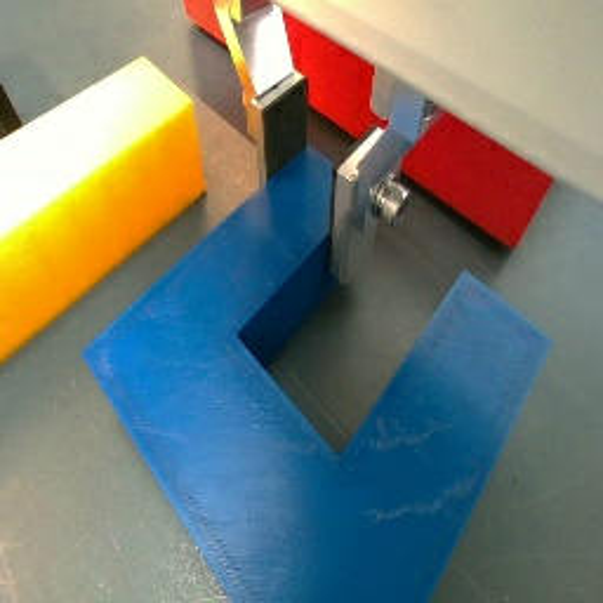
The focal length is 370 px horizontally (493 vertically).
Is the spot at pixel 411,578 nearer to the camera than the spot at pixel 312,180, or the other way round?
The spot at pixel 411,578

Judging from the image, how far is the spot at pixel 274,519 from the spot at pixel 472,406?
6.2 centimeters

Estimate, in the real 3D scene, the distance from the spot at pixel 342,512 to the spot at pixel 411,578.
2.0 centimeters

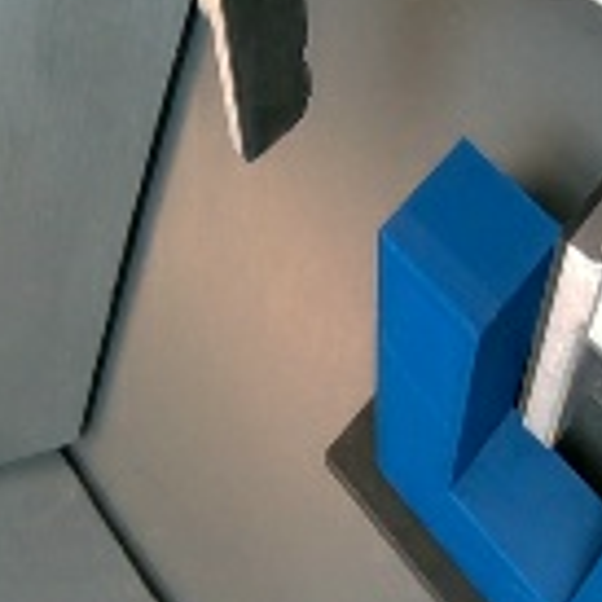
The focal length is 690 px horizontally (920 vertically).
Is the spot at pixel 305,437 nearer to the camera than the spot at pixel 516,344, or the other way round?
The spot at pixel 516,344

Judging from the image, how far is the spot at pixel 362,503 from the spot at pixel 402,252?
10.2 centimeters

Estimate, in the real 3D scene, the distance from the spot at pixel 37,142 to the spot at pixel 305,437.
15.9 centimeters

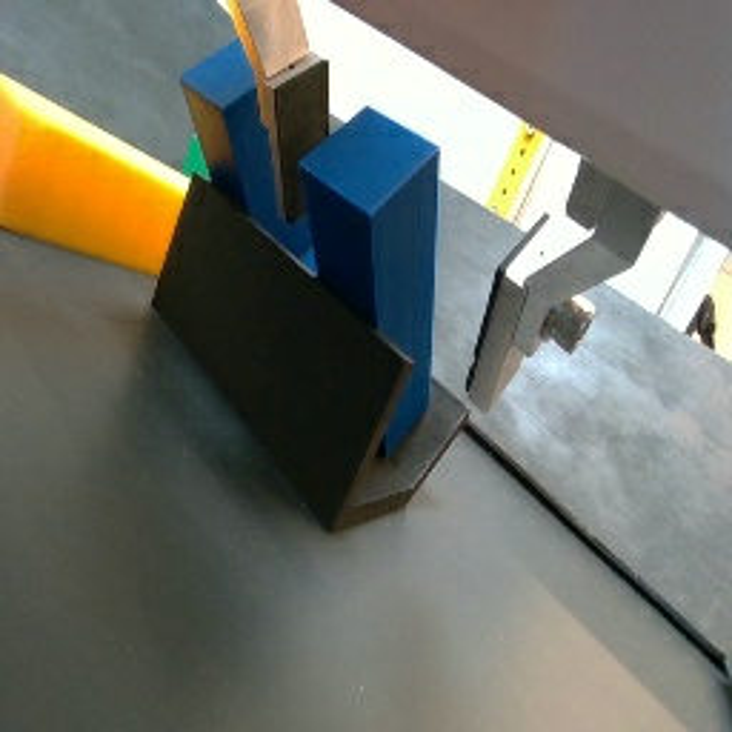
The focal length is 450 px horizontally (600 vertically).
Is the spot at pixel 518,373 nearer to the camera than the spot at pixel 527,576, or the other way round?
The spot at pixel 527,576

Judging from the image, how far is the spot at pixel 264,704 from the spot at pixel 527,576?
15.8 centimeters

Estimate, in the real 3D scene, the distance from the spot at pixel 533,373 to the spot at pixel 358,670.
31.3 centimeters

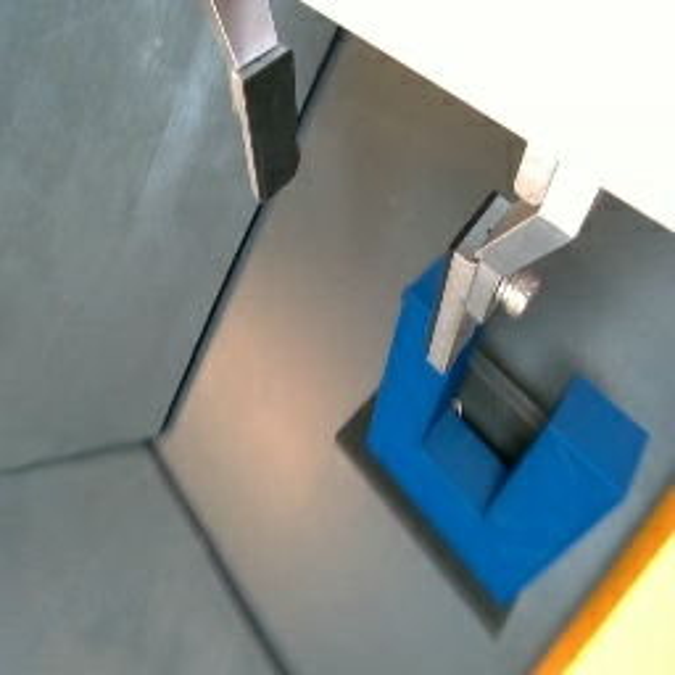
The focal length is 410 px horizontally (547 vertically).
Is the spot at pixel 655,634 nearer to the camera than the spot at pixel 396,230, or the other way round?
The spot at pixel 655,634

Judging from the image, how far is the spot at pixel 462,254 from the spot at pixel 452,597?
21.2 centimeters

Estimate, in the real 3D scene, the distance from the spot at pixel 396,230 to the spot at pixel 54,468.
33.9 centimeters

